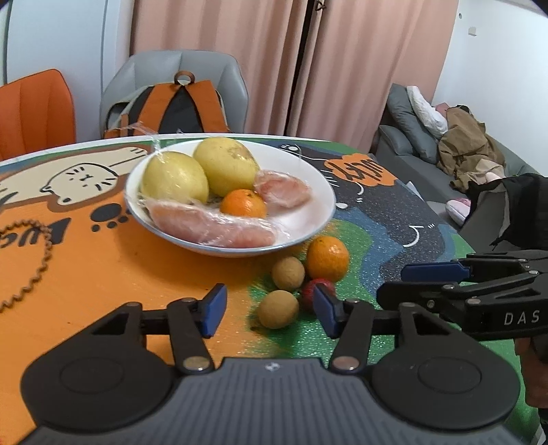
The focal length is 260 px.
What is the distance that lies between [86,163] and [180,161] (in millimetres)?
224

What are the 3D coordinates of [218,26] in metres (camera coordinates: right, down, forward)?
(-0.287, -1.095, 1.042)

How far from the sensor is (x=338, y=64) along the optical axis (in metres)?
1.378

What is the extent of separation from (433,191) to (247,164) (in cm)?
160.6

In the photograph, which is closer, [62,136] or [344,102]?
[62,136]

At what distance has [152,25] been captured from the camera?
0.917 m

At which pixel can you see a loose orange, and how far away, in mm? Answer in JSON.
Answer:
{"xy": [327, 258], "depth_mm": 189}

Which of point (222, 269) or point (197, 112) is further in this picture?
point (197, 112)

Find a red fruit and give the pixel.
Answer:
(307, 295)

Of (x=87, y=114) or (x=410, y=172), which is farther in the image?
(x=410, y=172)

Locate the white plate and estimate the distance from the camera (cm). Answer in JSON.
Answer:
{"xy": [319, 219], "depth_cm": 22.0}

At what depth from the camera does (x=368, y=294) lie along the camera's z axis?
0.680 ft

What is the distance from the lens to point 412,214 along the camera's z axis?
33.6cm

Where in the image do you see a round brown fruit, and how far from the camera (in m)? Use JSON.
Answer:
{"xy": [278, 309], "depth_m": 0.159}

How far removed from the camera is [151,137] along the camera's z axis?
15.72 inches

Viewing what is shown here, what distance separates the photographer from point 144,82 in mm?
630

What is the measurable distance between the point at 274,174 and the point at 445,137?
204.6cm

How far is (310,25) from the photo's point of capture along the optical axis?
3.840ft

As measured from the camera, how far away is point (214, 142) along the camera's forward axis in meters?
0.241

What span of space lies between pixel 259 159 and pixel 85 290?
0.810ft

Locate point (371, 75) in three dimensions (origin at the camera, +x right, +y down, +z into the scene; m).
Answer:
(0.731, -1.113, 1.520)
